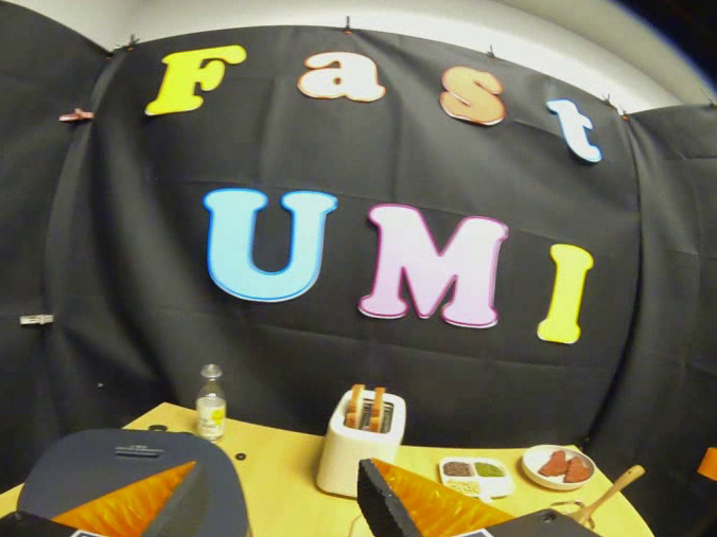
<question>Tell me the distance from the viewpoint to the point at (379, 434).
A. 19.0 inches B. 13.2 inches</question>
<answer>A.</answer>
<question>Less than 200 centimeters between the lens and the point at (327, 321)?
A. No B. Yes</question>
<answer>B.</answer>
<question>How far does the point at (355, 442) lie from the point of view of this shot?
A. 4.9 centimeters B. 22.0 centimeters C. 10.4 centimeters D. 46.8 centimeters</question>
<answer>D.</answer>
